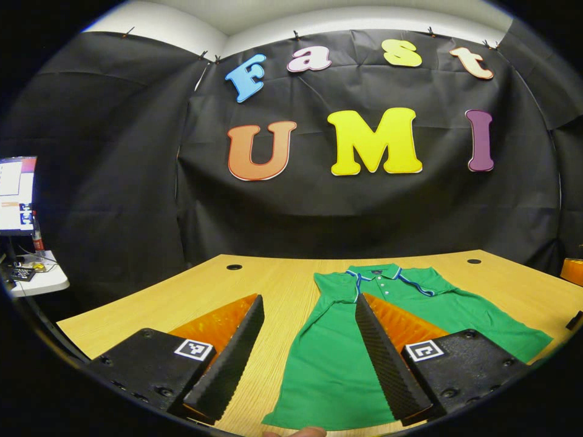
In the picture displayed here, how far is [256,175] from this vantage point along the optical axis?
29.13 inches

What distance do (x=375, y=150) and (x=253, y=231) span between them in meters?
0.587

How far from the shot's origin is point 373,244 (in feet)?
2.207

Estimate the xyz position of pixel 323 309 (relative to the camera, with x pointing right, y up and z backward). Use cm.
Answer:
(6.0, -20.6, -34.7)

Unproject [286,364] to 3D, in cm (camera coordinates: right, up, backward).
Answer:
(-1.5, -23.6, -20.5)

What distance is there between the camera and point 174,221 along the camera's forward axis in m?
0.803

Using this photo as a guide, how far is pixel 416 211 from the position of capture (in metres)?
0.590

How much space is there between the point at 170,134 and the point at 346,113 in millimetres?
786

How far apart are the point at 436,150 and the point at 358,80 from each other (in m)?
0.424

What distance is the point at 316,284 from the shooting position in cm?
47.9

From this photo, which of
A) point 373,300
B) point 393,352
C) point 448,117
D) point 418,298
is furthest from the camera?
point 448,117

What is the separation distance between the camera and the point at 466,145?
43.8cm

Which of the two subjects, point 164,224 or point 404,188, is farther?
point 164,224

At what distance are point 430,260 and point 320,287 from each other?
1.347 ft

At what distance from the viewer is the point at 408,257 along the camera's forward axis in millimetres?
599

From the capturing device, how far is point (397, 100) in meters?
0.507

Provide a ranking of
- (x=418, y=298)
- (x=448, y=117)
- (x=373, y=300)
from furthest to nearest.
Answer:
(x=448, y=117) > (x=418, y=298) > (x=373, y=300)

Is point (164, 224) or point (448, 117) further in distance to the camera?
point (164, 224)

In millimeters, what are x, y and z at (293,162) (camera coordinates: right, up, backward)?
(5, 238, -709)

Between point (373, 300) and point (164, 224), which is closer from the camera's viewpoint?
point (373, 300)

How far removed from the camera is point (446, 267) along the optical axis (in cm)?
44.1

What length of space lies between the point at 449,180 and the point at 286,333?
727 mm

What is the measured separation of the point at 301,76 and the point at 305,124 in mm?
281
